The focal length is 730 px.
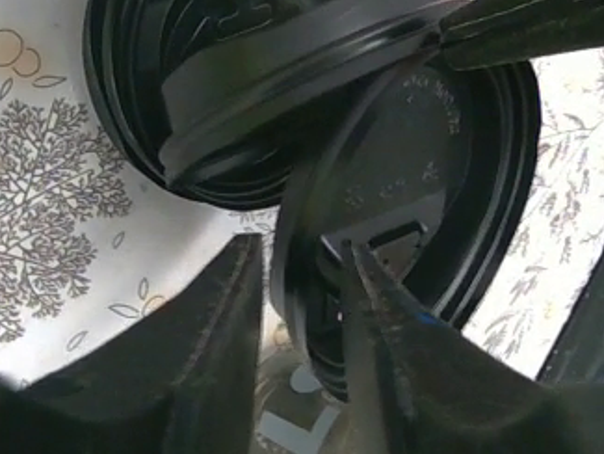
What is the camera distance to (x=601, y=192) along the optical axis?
1.446ft

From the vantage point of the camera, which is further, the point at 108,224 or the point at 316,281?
the point at 108,224

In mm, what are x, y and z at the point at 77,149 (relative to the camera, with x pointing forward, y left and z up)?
(216, 67, 23)

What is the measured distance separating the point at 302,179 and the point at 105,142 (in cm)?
9.3

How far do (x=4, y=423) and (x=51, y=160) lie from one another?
7.50 inches

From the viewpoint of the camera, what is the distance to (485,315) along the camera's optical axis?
0.38 meters

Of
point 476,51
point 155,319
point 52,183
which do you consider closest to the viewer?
point 155,319

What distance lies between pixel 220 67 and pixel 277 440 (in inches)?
5.20

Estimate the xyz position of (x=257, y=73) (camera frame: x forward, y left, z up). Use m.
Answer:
(0.148, 0.009, 0.031)

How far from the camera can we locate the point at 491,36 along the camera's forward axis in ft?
0.44

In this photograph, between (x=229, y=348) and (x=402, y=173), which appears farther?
(x=402, y=173)

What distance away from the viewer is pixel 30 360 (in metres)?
0.22

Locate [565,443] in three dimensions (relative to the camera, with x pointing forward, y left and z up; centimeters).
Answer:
(3.2, -1.2, -0.9)

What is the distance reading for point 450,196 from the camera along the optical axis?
194 millimetres

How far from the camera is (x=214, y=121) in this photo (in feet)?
0.50

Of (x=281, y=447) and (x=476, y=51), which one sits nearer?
(x=476, y=51)

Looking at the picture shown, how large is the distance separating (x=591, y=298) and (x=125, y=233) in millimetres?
325

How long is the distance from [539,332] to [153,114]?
0.30 m

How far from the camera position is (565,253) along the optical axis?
1.384 feet

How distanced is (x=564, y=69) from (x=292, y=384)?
0.802 ft

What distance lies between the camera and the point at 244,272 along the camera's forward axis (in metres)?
0.12

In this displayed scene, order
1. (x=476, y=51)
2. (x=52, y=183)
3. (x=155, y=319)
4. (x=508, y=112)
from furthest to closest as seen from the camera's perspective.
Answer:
(x=52, y=183) > (x=508, y=112) > (x=476, y=51) > (x=155, y=319)

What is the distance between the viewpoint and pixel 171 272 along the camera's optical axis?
0.25 metres
